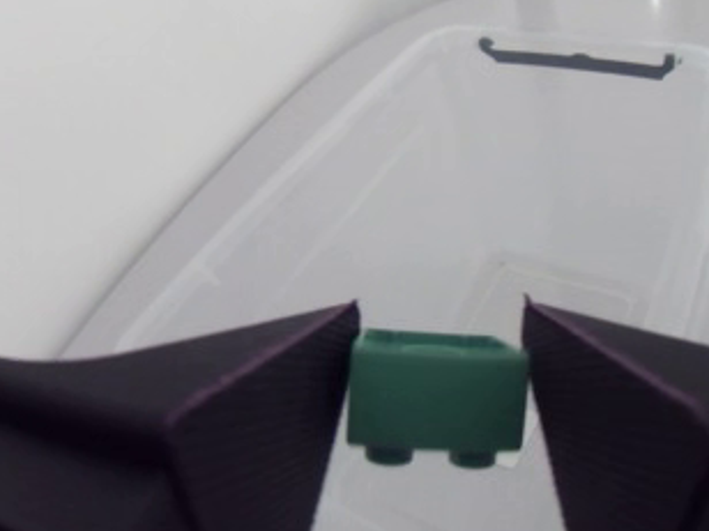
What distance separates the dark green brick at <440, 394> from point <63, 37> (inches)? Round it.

20

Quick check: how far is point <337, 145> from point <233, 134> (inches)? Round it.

16

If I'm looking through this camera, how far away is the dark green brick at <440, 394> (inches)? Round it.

4

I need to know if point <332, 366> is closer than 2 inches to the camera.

No

